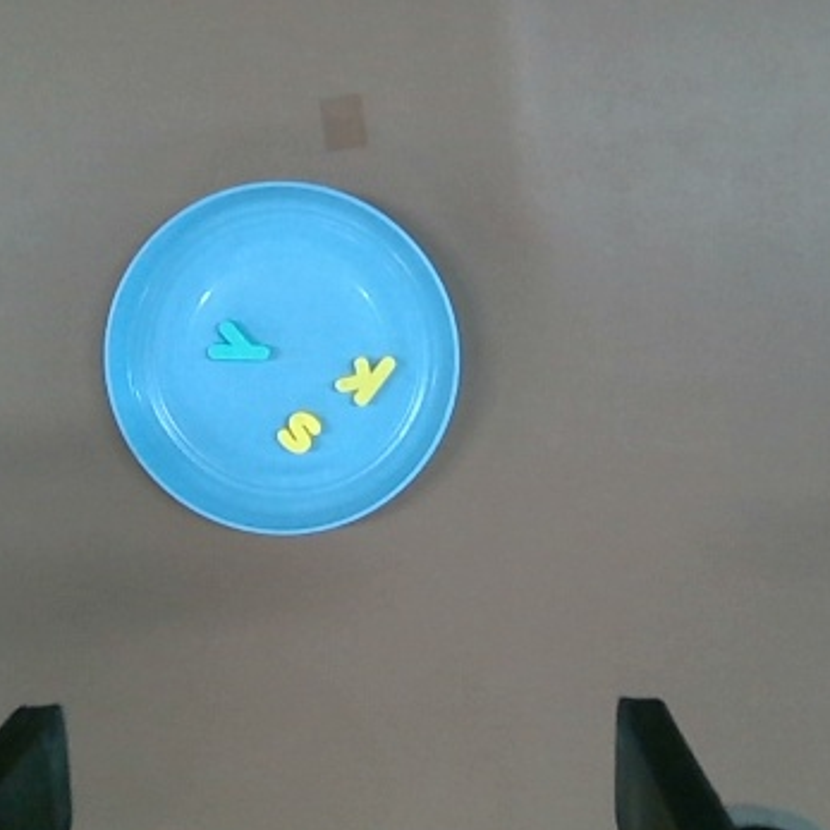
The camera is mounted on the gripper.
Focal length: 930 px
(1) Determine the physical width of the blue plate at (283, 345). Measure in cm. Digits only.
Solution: 19.7
